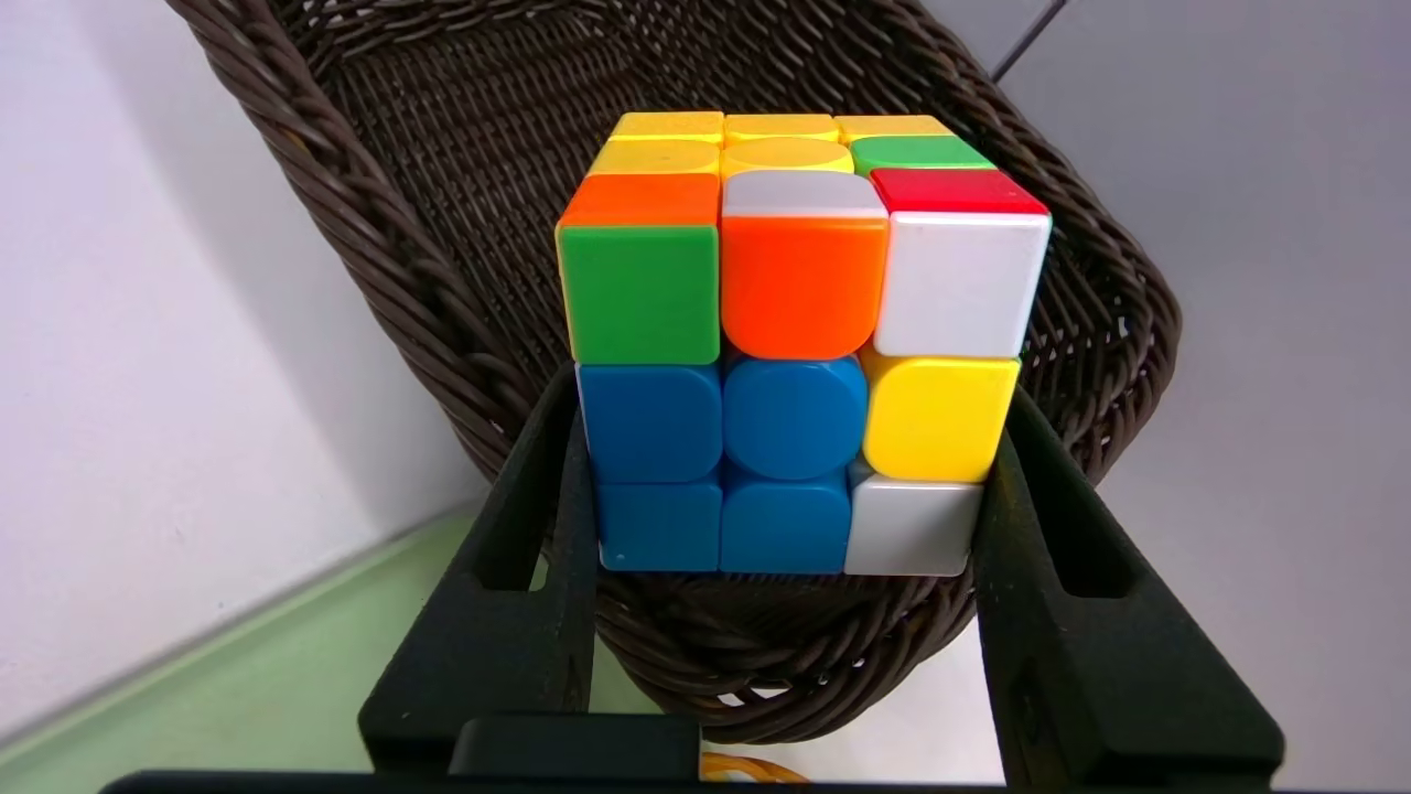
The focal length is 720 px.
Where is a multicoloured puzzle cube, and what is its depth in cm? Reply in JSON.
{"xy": [800, 251], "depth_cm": 8.8}
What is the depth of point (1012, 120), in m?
0.22
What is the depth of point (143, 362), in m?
0.20
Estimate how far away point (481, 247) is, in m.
0.25
